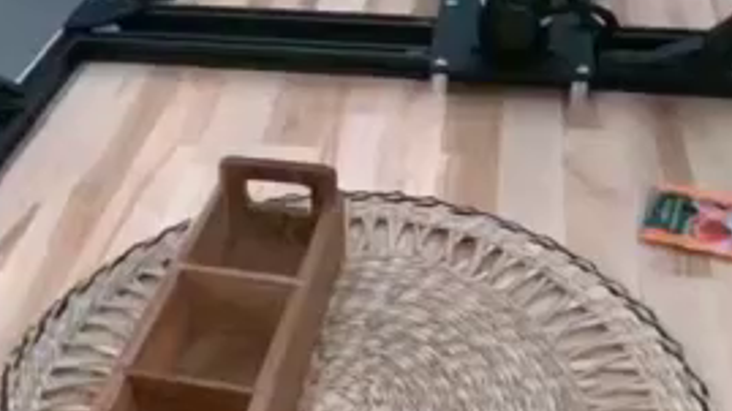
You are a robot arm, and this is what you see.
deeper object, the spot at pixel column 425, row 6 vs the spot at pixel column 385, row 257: The spot at pixel column 425, row 6
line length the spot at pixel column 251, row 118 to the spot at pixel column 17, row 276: 23 cm
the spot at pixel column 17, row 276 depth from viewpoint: 55 cm
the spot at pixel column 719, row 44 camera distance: 69 cm
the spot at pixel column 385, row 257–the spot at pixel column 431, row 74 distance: 23 cm
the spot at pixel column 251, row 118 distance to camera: 69 cm
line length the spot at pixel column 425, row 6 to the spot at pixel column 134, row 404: 53 cm
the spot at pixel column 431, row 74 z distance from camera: 73 cm
